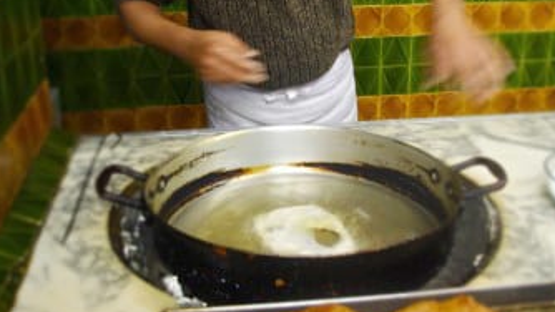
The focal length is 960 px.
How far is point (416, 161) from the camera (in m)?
1.555
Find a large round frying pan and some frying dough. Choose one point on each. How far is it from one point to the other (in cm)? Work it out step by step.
Large round frying pan: at (299, 213), depth ≈ 151.4 cm
Frying dough: at (303, 231), depth ≈ 145.8 cm
Gap across the image ≈ 2.3 cm
Depth gap = 151.4 − 145.8 = 5.6 cm
Distance = √(gap across the image² + depth gap²) = √(2.3² + 5.6²) = 6.1 cm
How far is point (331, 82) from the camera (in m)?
2.152
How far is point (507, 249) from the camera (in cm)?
140.0
